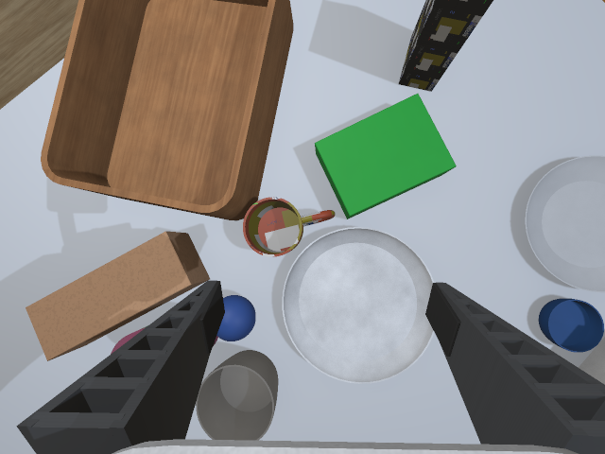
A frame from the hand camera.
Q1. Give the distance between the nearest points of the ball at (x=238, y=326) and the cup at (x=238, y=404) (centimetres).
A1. 1.8 cm.

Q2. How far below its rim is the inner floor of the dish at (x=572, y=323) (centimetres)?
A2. 1.5 cm.

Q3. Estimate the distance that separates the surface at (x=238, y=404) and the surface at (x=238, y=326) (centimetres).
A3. 12.1 cm.

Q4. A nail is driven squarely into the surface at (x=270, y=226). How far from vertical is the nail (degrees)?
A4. 0 degrees.

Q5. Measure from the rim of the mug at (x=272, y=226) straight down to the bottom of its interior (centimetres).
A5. 5.4 cm.

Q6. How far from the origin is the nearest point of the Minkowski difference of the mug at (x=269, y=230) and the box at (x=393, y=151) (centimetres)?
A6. 1.3 cm.

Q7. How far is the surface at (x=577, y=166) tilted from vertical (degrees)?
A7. 63 degrees.

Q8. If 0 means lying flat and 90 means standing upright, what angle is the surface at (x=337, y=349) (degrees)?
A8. 0 degrees.

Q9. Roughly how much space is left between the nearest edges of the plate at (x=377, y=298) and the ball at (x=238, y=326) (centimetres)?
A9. 3.5 cm.

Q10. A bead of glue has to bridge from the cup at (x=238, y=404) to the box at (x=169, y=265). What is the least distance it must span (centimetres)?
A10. 10.0 cm.

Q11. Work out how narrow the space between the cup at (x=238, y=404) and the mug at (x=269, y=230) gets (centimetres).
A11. 12.6 cm.

